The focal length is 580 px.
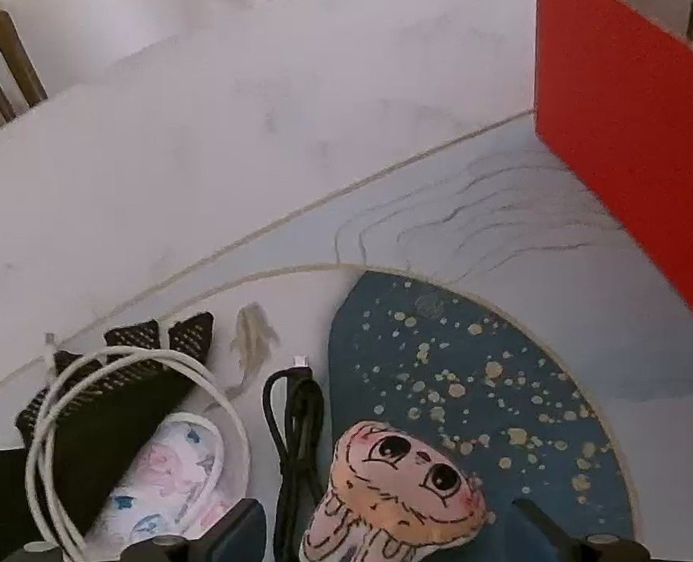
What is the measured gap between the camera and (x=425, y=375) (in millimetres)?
216

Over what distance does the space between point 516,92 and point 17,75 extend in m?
0.915

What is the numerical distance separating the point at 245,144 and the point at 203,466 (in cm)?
19.7

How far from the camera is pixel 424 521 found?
148 mm

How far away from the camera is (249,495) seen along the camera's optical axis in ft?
0.651

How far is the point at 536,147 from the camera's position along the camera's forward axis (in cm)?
28.9

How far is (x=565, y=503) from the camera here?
0.570 feet

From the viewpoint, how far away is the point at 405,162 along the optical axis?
0.979ft

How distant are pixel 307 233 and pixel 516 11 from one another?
260mm

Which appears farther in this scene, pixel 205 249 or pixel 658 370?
pixel 205 249

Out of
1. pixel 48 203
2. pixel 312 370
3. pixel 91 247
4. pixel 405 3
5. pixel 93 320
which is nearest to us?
pixel 312 370

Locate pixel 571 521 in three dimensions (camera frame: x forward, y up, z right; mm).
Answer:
(170, -78, 74)

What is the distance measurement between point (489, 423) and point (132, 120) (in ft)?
1.064

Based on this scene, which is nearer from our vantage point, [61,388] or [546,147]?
[61,388]

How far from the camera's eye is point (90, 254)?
1.000 ft

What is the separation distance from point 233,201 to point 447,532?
0.690 ft

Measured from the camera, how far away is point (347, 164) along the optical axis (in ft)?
1.000

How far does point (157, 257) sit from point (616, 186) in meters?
0.223

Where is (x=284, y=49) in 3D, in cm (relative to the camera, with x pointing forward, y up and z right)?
(40.5, 17.2, -4.7)

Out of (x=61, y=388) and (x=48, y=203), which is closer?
(x=61, y=388)

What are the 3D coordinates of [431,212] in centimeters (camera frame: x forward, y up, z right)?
(27.1, 3.3, 3.9)

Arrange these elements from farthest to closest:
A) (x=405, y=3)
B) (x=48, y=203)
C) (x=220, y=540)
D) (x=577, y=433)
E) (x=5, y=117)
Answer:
1. (x=5, y=117)
2. (x=405, y=3)
3. (x=48, y=203)
4. (x=577, y=433)
5. (x=220, y=540)

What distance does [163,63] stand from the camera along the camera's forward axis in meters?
0.436
